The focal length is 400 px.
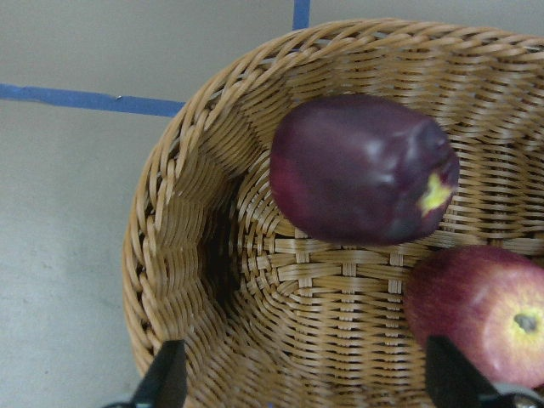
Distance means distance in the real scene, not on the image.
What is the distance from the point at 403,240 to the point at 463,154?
9.9 centimetres

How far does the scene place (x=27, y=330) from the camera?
9.43 inches

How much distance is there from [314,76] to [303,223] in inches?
2.95

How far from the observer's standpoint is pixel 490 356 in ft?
0.620

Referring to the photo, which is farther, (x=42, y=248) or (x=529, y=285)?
(x=42, y=248)

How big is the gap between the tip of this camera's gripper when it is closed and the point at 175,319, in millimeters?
72

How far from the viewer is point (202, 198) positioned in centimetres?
21.6

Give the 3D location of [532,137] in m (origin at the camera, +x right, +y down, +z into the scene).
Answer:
(0.167, -0.043, 0.254)

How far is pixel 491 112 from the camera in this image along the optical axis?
237 mm

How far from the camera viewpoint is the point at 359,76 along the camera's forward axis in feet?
0.690

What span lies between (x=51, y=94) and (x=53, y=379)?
173 mm

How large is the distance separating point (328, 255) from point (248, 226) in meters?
0.053

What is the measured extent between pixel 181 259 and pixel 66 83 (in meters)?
0.127

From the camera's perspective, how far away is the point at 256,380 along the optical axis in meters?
0.233

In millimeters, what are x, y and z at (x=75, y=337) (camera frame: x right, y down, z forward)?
(-122, 82, 243)

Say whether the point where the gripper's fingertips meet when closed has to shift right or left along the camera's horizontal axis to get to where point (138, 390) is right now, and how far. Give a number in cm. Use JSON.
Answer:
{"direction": "left", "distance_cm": 5.0}

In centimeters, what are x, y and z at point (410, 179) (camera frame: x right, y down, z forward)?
(6.1, -1.1, 17.7)

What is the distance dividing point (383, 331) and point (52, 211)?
217mm

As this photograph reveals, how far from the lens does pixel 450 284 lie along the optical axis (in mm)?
206

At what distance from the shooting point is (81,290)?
0.791ft

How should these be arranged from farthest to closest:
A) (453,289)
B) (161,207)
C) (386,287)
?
(386,287) → (453,289) → (161,207)

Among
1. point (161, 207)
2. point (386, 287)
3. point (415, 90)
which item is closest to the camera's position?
point (161, 207)

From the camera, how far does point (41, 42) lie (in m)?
0.231

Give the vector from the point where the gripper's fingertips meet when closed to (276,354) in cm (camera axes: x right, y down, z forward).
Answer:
(-1.0, 3.8, 9.0)

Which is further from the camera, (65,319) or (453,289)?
(65,319)

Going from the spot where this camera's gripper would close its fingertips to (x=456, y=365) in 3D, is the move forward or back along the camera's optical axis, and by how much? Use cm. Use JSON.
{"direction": "back", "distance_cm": 3.9}

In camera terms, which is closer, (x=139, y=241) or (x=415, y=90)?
(x=139, y=241)
